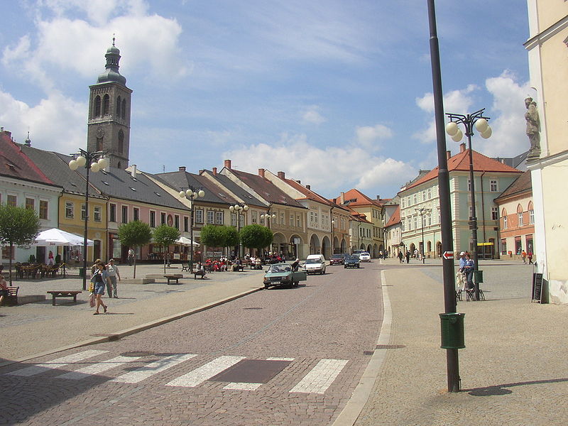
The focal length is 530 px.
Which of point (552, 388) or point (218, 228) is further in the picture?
point (218, 228)

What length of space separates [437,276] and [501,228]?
38095 millimetres

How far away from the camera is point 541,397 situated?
245 inches

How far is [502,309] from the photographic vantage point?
15.3 meters

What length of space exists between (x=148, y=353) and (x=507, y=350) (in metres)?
6.62

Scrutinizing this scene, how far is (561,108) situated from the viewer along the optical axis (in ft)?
51.5

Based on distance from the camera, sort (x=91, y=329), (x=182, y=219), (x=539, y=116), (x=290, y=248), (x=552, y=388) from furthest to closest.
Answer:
(x=290, y=248)
(x=182, y=219)
(x=539, y=116)
(x=91, y=329)
(x=552, y=388)

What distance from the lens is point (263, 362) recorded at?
364 inches

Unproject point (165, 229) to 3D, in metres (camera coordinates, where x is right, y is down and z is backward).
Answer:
(-10.13, 1.42, -45.47)

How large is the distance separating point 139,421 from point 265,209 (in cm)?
6804

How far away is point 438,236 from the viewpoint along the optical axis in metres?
72.0

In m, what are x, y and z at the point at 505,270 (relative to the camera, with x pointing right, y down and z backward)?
(15.58, 4.03, -37.59)

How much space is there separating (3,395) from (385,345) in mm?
6586

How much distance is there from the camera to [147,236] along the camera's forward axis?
4156 centimetres

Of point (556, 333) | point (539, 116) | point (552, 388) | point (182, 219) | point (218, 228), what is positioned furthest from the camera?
point (182, 219)

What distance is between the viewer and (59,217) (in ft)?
151

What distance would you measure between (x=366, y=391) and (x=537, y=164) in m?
12.2

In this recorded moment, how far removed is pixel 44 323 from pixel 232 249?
168 feet

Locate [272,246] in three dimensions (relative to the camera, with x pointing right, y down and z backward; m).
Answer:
(-1.53, 4.58, -74.06)

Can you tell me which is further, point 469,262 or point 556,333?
point 469,262

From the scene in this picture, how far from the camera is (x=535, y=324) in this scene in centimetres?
1206

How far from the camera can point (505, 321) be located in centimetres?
1288

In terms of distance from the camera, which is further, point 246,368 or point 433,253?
point 433,253
